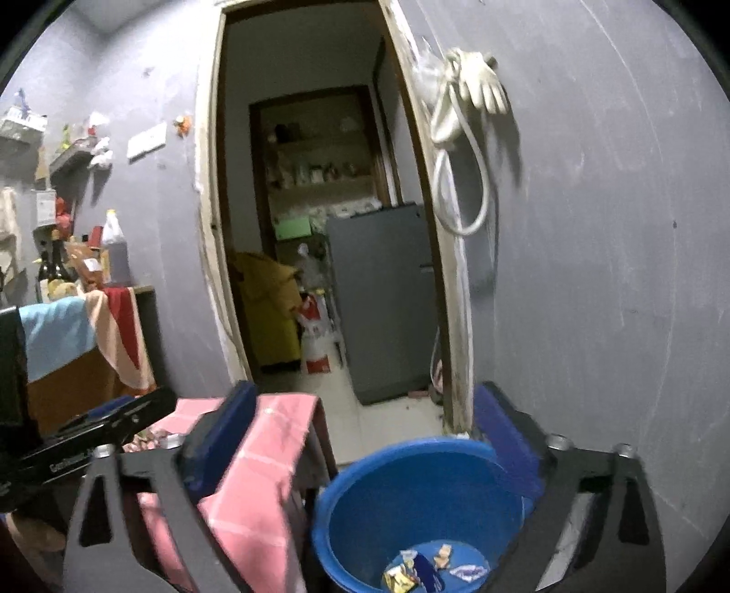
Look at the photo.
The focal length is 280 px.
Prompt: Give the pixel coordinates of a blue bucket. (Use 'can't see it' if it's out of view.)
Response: (x=356, y=497)

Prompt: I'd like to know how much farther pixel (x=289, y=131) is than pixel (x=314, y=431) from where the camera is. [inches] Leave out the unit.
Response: 54.7

